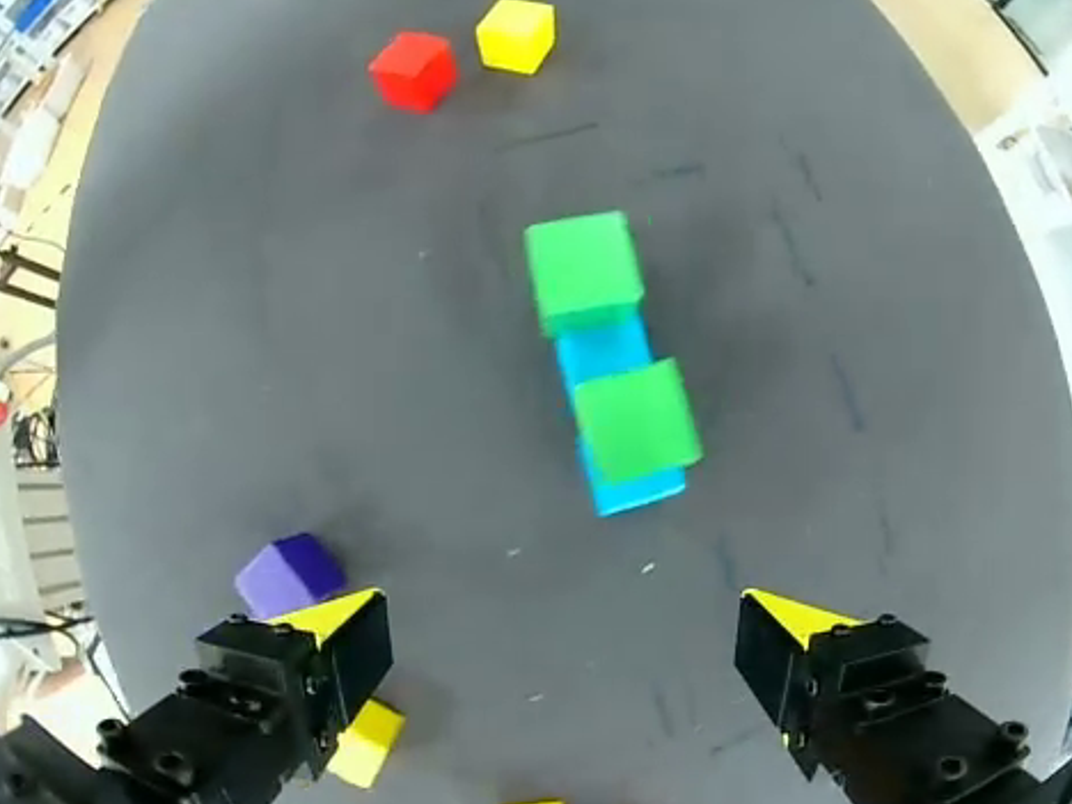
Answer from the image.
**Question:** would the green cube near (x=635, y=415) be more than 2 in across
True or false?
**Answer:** false

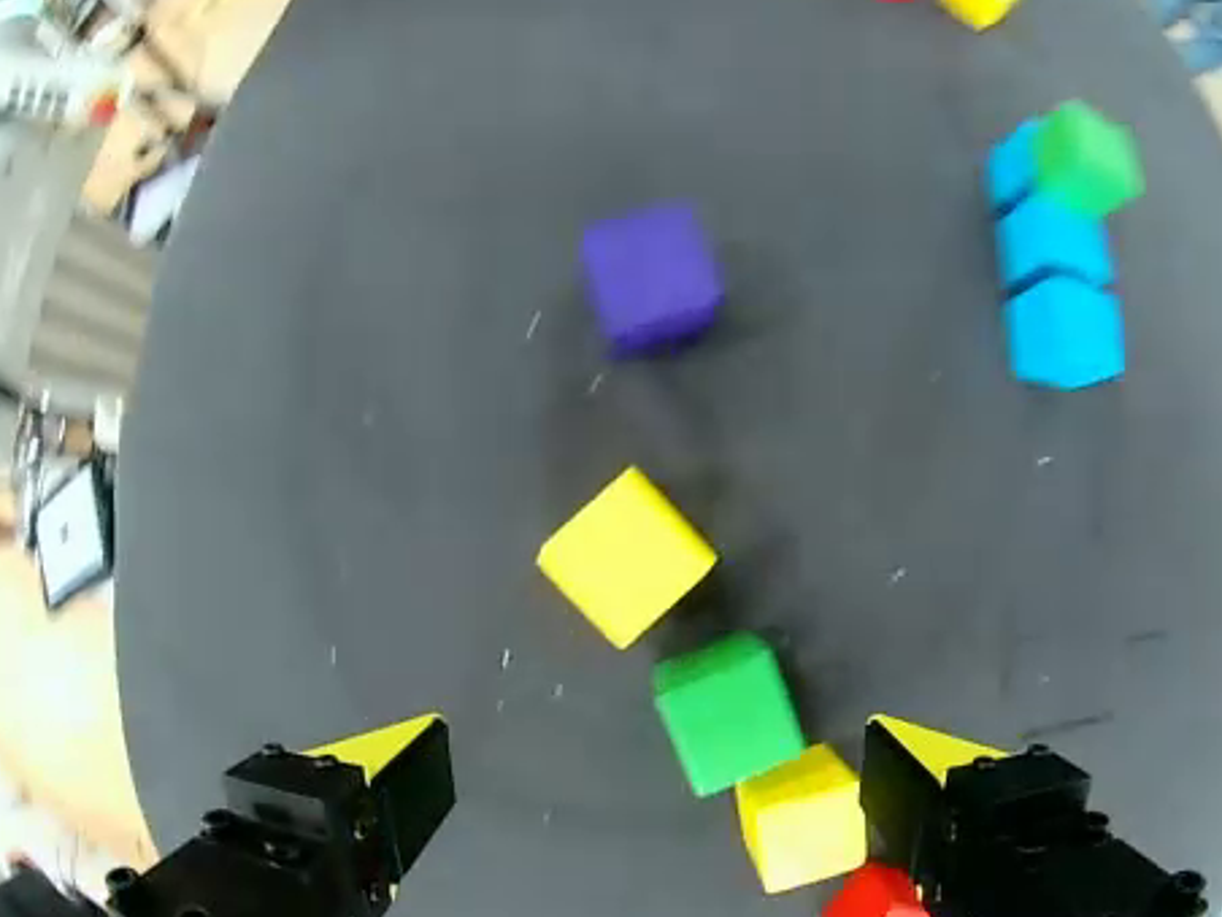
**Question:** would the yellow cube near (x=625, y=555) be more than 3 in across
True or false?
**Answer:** false

